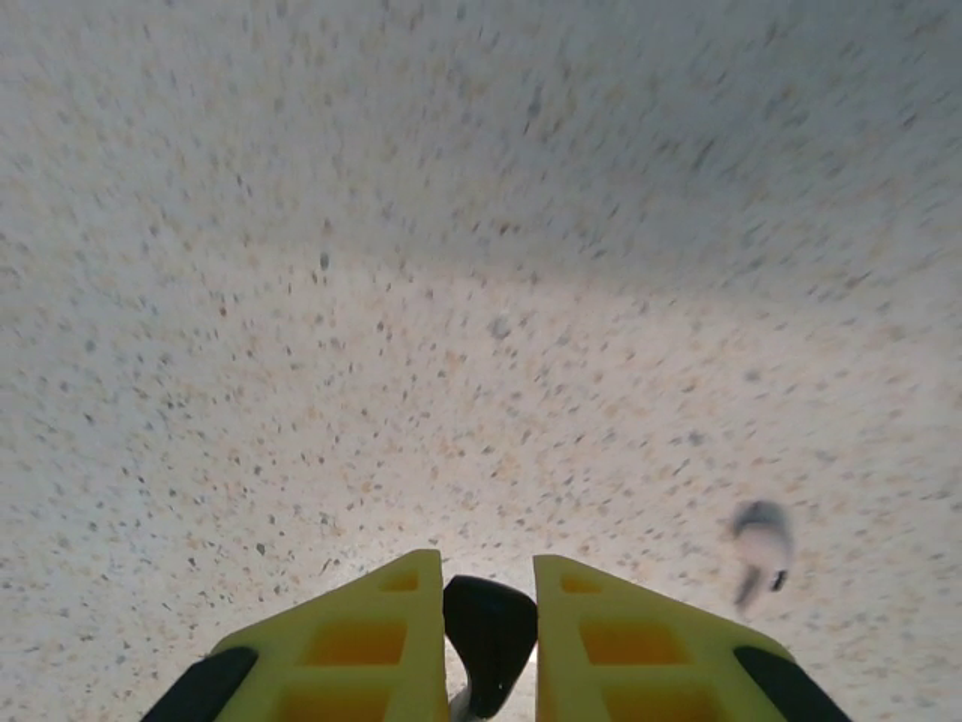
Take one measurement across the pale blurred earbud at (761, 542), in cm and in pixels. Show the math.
Actual size: about 3.0 cm
Edges: (757, 500), (766, 589)
Size in pixels = sqrt((766 - 757)^2 + (589 - 500)^2) = 89 px
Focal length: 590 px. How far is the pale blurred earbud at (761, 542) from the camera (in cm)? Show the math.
Distance = focal length * actual size / size in pixels = 590 * 3.0 / 89 = 19.9 cm
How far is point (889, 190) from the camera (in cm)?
17.7
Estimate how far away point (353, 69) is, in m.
0.195
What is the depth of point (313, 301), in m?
0.202
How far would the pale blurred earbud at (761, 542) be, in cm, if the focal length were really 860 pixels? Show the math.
Distance = focal length * actual size / size in pixels = 860 * 3.0 / 89 = 29.0 cm
